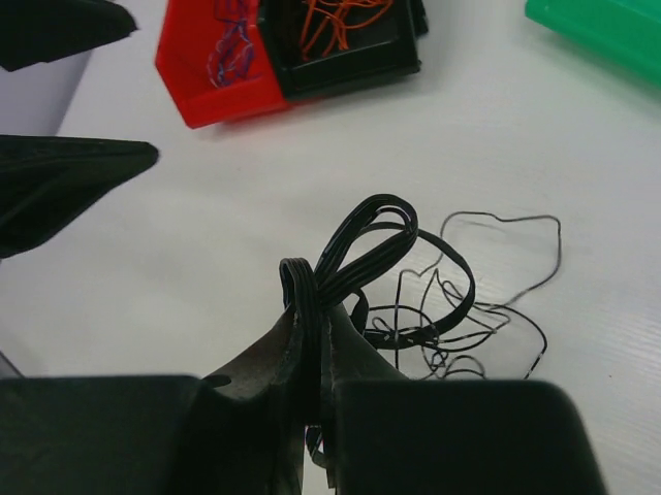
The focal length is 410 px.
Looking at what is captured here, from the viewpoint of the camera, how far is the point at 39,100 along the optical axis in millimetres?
603

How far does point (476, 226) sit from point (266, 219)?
0.18 meters

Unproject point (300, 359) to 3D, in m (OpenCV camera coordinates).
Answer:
(-0.007, 0.023, 0.087)

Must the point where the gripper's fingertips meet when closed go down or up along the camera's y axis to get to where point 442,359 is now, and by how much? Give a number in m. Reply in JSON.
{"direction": "down", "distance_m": 0.052}

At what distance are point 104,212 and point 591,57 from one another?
0.51m

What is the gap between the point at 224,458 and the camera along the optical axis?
0.134 ft

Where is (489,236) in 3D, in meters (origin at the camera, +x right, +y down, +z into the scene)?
(0.105, -0.009, 0.272)

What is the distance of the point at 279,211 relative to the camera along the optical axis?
364 millimetres

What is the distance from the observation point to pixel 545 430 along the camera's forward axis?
0.03 metres

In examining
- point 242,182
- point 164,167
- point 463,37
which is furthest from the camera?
point 164,167

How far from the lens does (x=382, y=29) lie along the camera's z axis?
1.151 ft

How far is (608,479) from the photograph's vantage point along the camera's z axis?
0.21 metres

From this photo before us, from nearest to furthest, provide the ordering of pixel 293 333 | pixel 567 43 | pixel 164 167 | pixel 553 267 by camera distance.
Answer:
1. pixel 293 333
2. pixel 553 267
3. pixel 567 43
4. pixel 164 167

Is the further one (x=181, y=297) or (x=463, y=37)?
(x=181, y=297)

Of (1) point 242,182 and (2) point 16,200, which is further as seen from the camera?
(1) point 242,182

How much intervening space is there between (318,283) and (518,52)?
26.1cm

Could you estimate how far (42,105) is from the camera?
1.996ft

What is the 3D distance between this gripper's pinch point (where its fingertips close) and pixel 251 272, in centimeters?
22.3

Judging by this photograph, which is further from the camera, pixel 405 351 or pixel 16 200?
pixel 405 351

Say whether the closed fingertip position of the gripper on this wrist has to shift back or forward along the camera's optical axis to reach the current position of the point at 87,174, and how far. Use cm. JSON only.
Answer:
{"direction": "forward", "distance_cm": 2.6}

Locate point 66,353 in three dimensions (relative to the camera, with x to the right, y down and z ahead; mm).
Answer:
(-306, 118, 463)

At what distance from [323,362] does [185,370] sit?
32.7cm

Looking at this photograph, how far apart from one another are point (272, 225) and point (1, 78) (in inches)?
19.78

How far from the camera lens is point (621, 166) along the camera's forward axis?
245 millimetres

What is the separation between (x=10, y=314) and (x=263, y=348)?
0.62 metres

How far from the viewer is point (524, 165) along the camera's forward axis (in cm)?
27.2

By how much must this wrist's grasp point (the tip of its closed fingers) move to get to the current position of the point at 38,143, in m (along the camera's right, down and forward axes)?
(-0.110, -0.061, 0.008)
